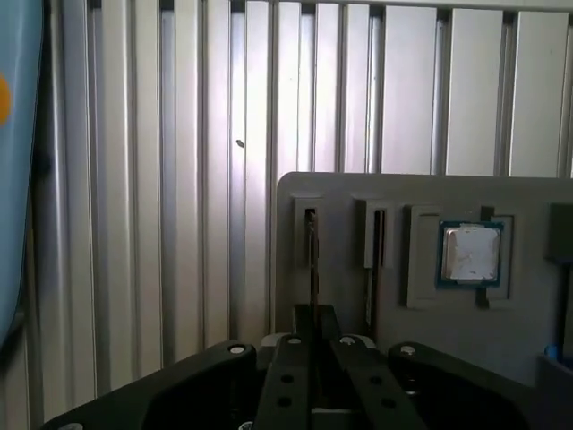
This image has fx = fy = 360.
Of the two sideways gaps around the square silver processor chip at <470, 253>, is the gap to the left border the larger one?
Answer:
Yes
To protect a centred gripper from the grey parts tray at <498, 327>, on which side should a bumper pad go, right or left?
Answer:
Right
